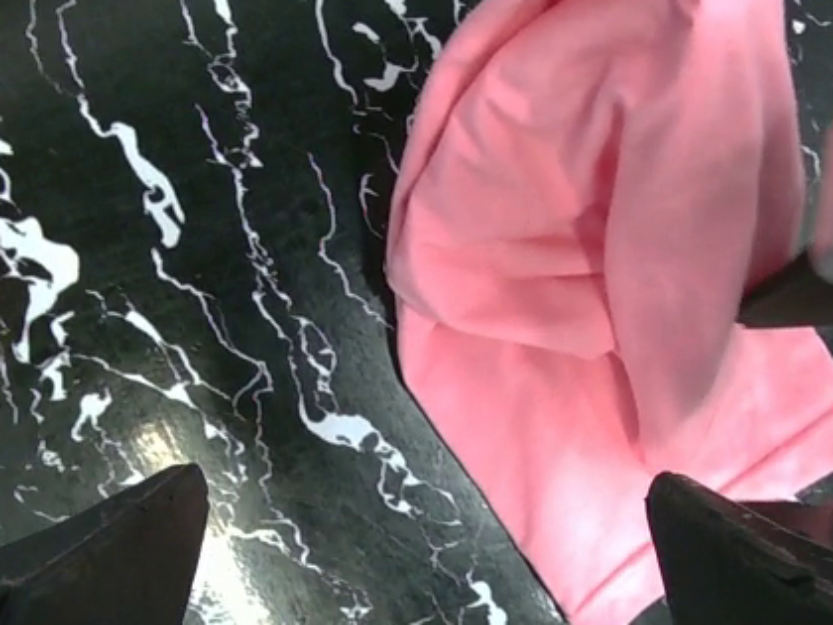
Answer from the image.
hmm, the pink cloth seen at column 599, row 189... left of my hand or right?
Relative to the end effector, the pink cloth seen at column 599, row 189 falls on the right.
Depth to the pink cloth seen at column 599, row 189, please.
In this image, the depth of the pink cloth seen at column 599, row 189 is roughly 264 millimetres.
